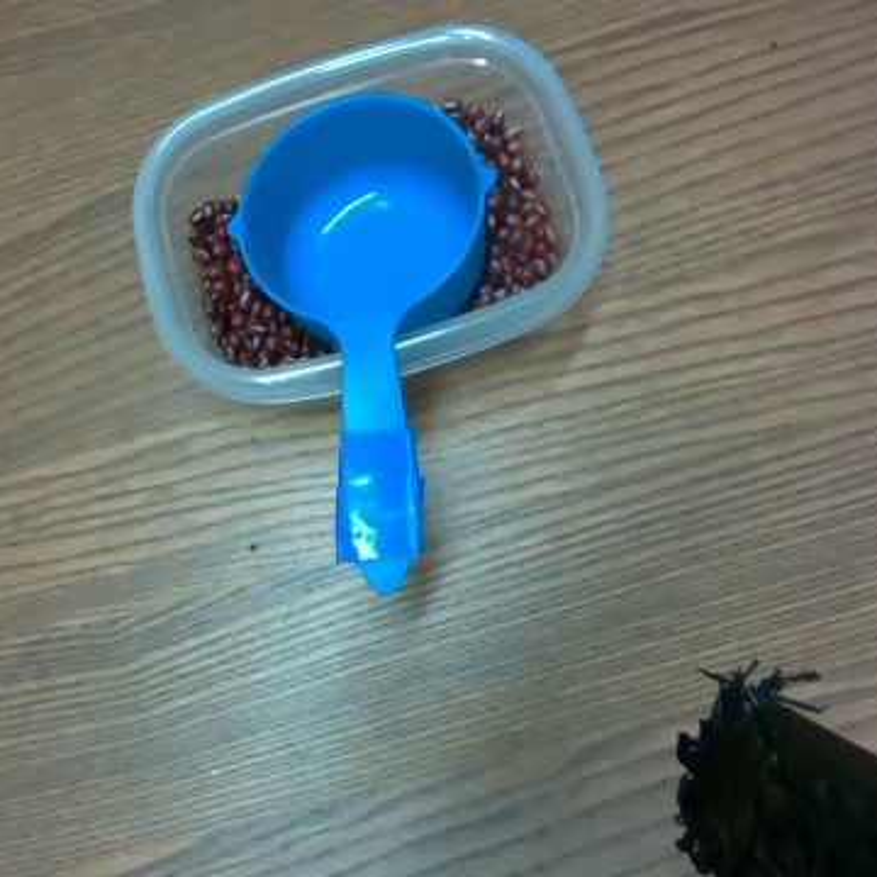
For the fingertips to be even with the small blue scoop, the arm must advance 25 cm.
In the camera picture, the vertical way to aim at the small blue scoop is up.
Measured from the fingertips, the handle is 15 cm away.
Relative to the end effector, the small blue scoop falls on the right.
